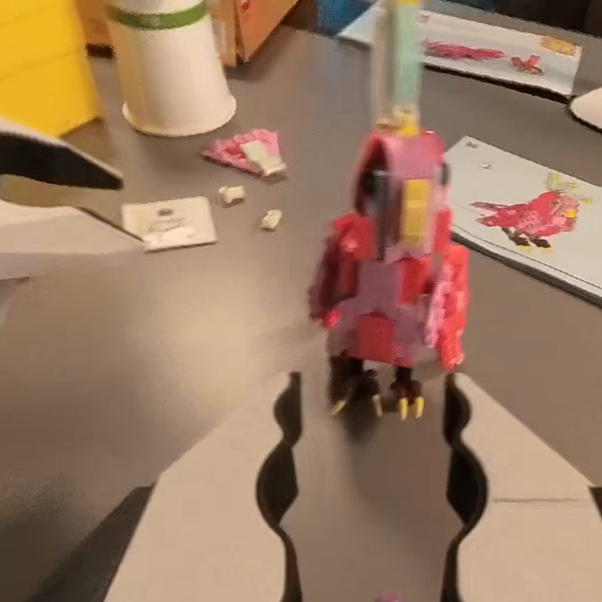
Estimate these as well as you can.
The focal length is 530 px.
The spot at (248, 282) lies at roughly 34.3 cm from the camera.
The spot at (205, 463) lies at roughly 9.9 cm from the camera.
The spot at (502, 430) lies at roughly 10.1 cm from the camera.
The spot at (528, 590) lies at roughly 6.3 cm from the camera.
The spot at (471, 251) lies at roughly 36.1 cm from the camera.
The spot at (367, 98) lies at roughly 52.4 cm from the camera.
